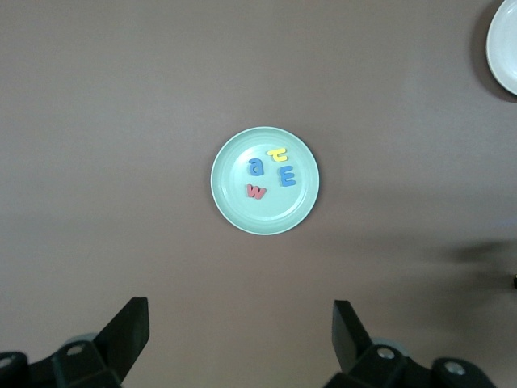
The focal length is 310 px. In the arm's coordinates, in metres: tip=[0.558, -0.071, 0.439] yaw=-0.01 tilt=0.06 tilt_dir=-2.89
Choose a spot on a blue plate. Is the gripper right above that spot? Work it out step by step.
Blue plate: pixel (264, 178)
Spot straight below the gripper: (269, 205)
Error right in the picture: about -0.009 m
Error up in the picture: about 0.053 m
Picture right, in the arm's axes = (cos(yaw), sin(yaw)) = (cos(-0.01), sin(-0.01)) = (1.000, -0.010)
Picture up, in the arm's axes = (-sin(yaw), cos(yaw)) = (0.010, 1.000)
Move = error right * picture right + error up * picture up = -0.009 * (1.000, -0.010) + 0.053 * (0.010, 1.000) = (-0.008, 0.053) m
New position = tip + move = (0.558, -0.071) + (-0.008, 0.053) = (0.550, -0.018) m
Length of the move = sqrt((-0.008)^2 + 0.053^2) = 0.054 m
Lined up (within 0.02 m)? 0.054 >= 0.02, so no
